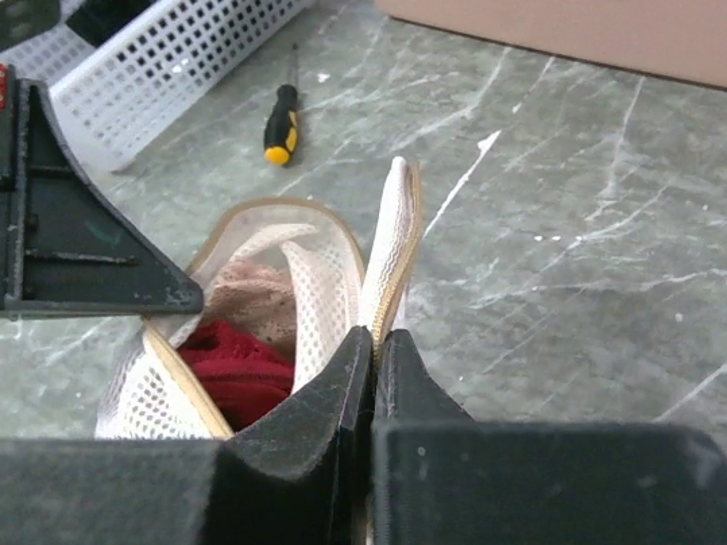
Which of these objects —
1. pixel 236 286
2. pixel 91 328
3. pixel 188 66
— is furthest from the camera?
pixel 188 66

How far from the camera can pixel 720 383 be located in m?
0.277

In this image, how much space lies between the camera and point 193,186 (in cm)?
49.1

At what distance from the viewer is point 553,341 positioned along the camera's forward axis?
31.8cm

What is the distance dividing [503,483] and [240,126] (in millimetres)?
514

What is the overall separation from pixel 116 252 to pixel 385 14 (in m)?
0.353

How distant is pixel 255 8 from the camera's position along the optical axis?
1.730 ft

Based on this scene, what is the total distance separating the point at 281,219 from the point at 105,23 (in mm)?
429

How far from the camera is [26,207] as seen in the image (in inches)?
9.89

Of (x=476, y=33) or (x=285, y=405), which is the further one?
(x=476, y=33)

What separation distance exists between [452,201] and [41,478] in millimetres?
373

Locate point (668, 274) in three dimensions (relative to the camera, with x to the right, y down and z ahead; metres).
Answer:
(0.171, 0.001, 0.315)

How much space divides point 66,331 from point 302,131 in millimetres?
236

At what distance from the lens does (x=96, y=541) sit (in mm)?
31

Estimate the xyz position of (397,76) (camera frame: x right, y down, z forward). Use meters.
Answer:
(0.028, -0.162, 0.482)

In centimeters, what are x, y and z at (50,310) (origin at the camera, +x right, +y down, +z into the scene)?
(-13.0, 1.6, 25.3)

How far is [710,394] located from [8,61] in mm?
680

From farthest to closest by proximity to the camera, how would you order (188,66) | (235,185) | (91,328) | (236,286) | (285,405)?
(188,66) → (235,185) → (91,328) → (236,286) → (285,405)

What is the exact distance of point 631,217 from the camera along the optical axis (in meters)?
0.341

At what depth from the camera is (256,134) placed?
50.0cm

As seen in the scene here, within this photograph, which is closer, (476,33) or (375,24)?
(476,33)

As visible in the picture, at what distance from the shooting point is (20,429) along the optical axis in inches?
16.36

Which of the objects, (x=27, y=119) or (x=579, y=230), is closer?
(x=27, y=119)
